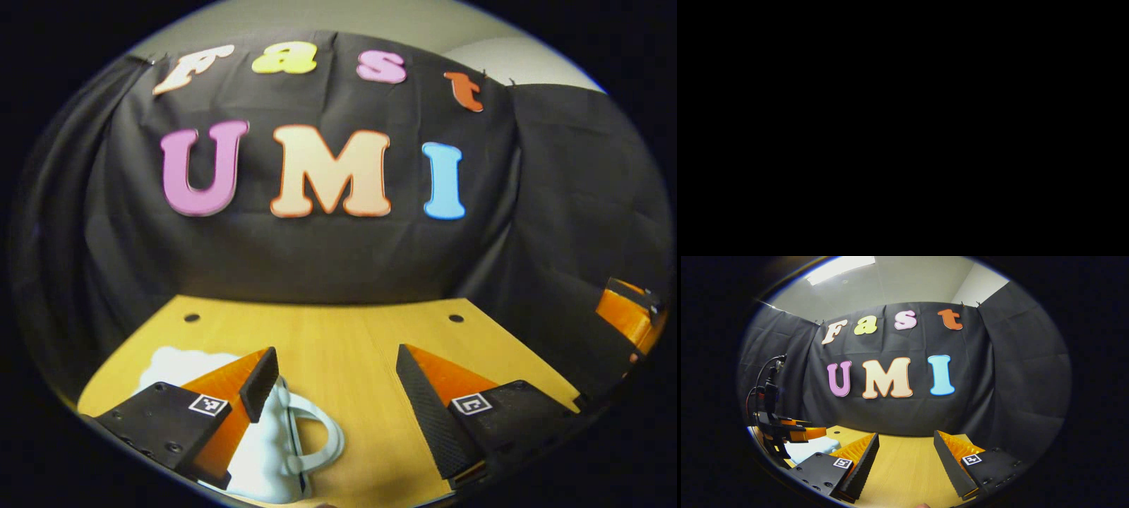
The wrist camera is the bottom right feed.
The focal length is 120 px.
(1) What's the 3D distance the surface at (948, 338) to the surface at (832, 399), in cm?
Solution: 110.4 cm
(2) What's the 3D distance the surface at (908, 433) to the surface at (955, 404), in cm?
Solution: 40.6 cm
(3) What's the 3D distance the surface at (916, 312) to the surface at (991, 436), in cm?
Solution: 128.1 cm
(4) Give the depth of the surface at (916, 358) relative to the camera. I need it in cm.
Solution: 73.9 cm
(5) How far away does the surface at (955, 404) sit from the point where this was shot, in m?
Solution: 0.654 m
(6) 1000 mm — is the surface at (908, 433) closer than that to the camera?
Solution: yes
